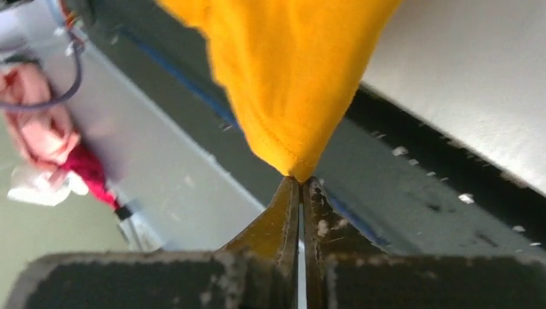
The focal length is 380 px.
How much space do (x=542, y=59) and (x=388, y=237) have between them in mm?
115

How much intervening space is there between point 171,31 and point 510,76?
0.716 feet

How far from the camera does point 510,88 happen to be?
0.11 m

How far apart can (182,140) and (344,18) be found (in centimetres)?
25.9

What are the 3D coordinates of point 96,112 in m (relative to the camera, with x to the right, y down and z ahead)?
(-0.253, -0.061, 0.568)

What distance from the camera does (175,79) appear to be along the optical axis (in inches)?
11.72

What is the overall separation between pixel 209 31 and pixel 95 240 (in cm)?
90.2

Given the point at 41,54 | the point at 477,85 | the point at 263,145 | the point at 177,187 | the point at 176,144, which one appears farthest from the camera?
the point at 41,54

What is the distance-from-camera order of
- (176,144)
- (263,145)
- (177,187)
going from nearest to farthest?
1. (263,145)
2. (176,144)
3. (177,187)

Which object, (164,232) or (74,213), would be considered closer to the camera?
(164,232)

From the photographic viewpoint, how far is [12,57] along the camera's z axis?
729 mm

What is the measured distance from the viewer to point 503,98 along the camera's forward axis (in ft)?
0.38

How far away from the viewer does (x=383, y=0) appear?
11.4 centimetres

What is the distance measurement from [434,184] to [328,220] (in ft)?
0.25

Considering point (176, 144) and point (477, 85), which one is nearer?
point (477, 85)

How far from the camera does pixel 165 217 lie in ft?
1.85

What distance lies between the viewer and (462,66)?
120mm

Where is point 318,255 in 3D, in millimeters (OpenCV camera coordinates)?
(9, 19, 74)

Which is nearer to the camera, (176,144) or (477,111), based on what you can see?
(477,111)

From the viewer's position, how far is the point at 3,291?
2.855 feet

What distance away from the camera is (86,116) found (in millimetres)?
633

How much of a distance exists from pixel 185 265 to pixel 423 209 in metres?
0.15

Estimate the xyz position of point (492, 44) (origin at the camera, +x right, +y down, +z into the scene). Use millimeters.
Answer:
(67, -33, 109)
